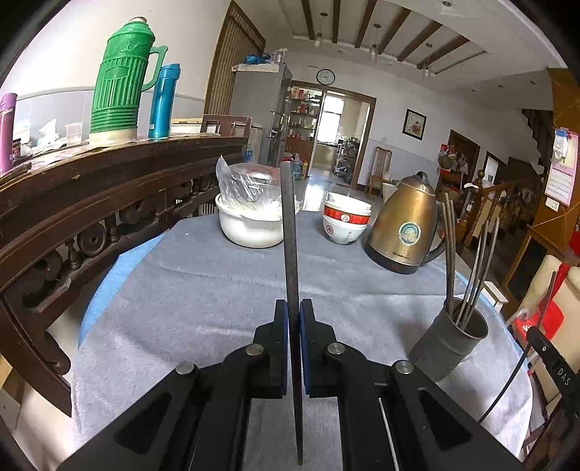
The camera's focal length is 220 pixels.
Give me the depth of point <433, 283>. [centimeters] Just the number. 45
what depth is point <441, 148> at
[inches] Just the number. 140
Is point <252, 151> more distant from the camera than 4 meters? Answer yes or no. No
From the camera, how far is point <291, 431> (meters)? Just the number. 0.16
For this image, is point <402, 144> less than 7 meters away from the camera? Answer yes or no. Yes
